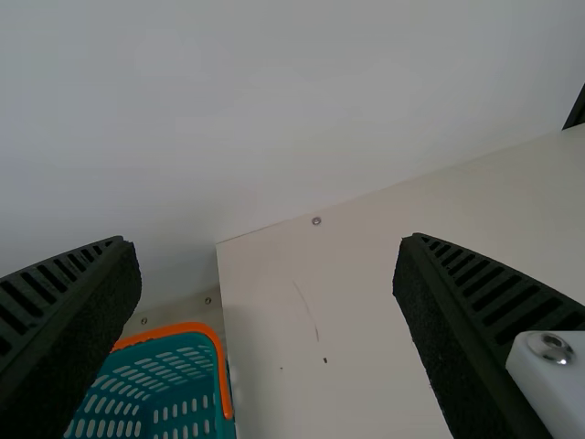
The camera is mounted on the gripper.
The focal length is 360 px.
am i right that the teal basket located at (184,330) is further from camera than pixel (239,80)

yes

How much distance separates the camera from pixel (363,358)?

0.441 metres

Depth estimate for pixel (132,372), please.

0.533 metres

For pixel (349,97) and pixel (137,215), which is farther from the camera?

pixel (137,215)

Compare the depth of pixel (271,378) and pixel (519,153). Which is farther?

pixel (519,153)

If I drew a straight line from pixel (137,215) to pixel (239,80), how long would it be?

0.248 metres

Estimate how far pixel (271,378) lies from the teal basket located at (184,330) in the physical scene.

0.130 metres

